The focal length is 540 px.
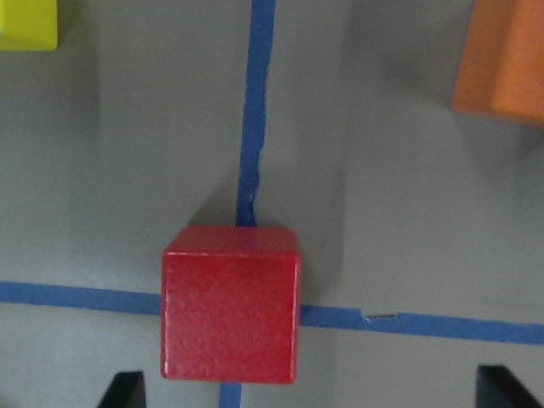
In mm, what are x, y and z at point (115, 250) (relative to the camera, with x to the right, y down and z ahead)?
(-71, 21, 246)

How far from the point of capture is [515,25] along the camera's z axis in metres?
0.181

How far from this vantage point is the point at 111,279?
0.813 feet

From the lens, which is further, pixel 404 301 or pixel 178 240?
pixel 404 301

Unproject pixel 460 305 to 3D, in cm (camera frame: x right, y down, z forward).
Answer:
(8.4, 4.6, 24.6)

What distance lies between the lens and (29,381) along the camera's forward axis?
0.840 feet

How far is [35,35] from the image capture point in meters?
0.206

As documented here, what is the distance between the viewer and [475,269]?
0.800ft

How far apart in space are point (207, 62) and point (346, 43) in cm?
6.0

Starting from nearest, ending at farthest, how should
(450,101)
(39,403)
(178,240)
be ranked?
(178,240)
(450,101)
(39,403)

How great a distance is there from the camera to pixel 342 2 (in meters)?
0.227

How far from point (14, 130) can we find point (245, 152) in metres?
0.102

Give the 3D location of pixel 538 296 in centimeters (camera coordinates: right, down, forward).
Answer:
(11.9, 4.1, 24.5)

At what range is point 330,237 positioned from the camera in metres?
0.243

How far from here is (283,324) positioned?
19.7cm

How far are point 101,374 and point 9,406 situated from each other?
0.155 ft

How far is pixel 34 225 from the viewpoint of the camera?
24.4cm

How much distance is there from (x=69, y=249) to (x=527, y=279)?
8.08 inches

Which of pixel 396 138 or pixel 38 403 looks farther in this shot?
pixel 38 403

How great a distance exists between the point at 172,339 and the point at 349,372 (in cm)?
9.4

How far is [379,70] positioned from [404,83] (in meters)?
0.012

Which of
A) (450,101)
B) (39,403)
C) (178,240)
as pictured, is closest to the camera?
(178,240)
